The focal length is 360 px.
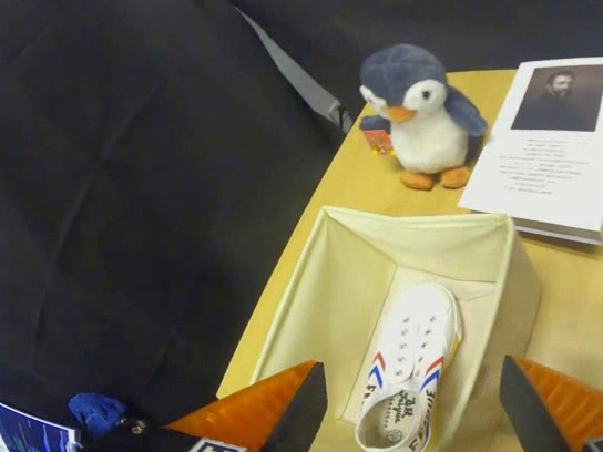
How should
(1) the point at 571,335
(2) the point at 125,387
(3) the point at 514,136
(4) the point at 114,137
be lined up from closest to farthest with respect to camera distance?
(1) the point at 571,335 → (3) the point at 514,136 → (4) the point at 114,137 → (2) the point at 125,387

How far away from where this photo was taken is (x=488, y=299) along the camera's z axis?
0.367 meters

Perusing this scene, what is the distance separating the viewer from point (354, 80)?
3.100 ft

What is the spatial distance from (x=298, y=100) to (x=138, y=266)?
723 mm

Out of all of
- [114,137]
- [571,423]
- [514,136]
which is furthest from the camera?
[114,137]

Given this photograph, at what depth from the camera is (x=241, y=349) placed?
631 millimetres

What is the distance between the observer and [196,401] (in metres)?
1.033

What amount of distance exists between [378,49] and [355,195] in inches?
17.50

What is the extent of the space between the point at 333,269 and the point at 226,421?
287 millimetres

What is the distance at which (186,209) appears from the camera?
0.956 meters

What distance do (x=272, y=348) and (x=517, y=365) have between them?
25.0cm

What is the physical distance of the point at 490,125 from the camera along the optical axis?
50.6 centimetres

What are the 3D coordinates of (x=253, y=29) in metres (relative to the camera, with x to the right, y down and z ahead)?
(-0.184, -0.634, 0.908)

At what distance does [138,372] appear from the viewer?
91.5 centimetres

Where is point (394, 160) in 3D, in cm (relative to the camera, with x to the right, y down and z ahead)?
(15.9, -13.4, 61.8)

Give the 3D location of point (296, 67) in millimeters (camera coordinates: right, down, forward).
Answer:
(-50, -604, 1124)

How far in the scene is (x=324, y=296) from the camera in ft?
1.232

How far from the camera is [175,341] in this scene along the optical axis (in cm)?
98.0

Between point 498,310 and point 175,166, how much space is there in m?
0.876

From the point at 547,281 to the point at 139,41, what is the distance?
3.304 ft

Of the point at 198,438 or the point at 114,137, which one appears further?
the point at 114,137

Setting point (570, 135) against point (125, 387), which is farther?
point (125, 387)

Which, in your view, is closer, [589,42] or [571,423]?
[571,423]
